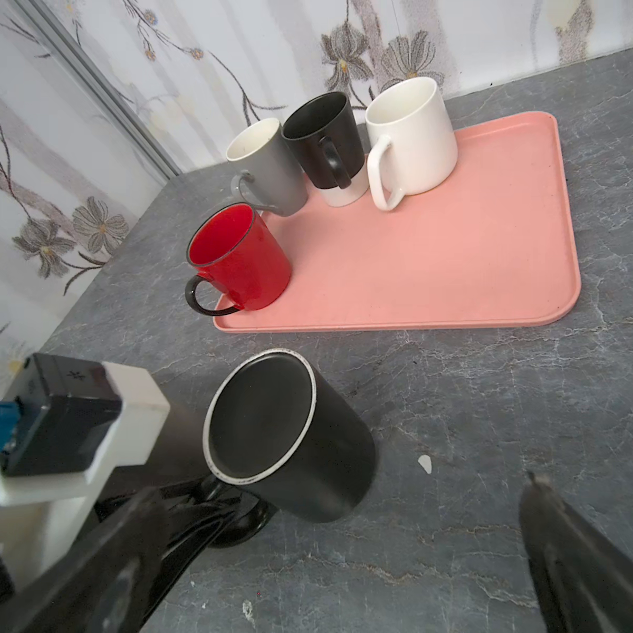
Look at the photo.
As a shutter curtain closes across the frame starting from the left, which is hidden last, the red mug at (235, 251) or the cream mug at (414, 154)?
the cream mug

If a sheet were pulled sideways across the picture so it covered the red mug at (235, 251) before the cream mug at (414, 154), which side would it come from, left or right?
left

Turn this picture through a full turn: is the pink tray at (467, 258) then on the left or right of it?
right

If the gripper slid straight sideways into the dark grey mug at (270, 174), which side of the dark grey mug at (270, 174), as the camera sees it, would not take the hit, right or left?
left

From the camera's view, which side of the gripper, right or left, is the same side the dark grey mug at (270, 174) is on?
left

